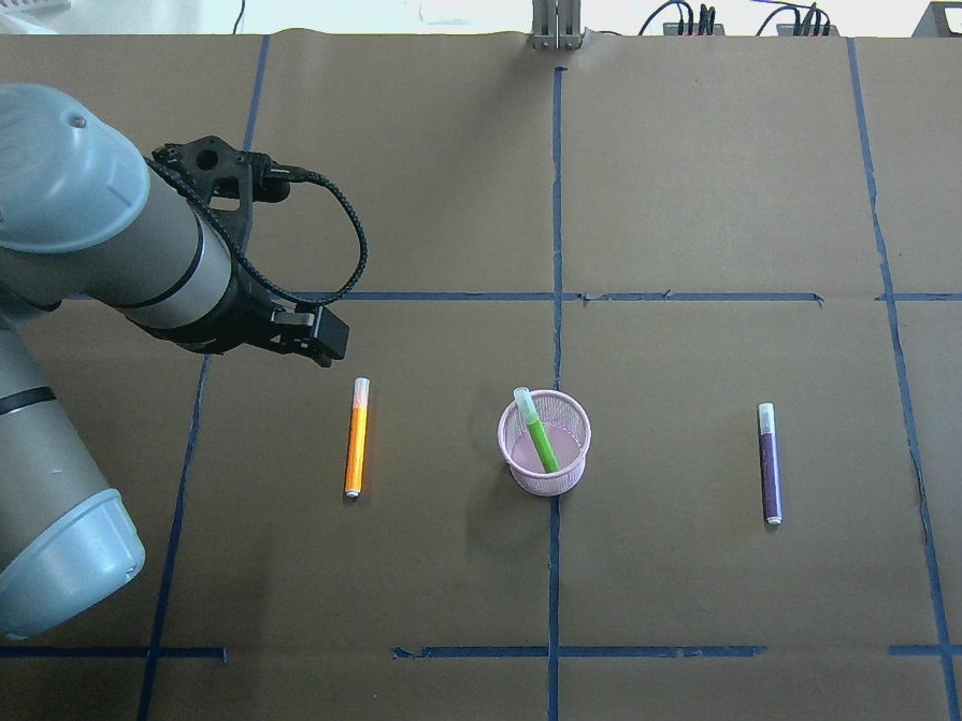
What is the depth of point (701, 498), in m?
0.81
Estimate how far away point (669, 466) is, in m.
0.83
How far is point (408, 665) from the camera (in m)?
0.75
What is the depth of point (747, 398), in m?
0.85
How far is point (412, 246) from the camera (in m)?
0.93
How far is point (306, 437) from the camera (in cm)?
83.1
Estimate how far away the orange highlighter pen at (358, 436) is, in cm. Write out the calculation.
Edges: (352, 497), (364, 376)
Actual size ≈ 13.7 cm
Size in pixels = √((364 − 352)² + (497 − 376)²) = 122 px
Focal length ≈ 750 px
Distance = focal length × actual size ÷ size in pixels = 750 × 13.7 ÷ 122 = 84.2 cm
